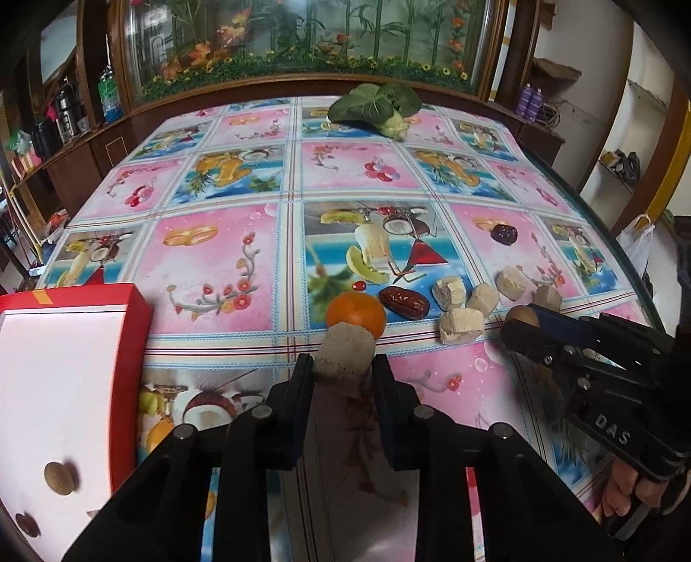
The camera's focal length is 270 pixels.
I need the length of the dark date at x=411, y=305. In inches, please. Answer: About 1.2 in
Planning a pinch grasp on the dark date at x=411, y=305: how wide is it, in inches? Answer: About 0.7 in
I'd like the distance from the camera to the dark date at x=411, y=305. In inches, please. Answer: About 6.1 in
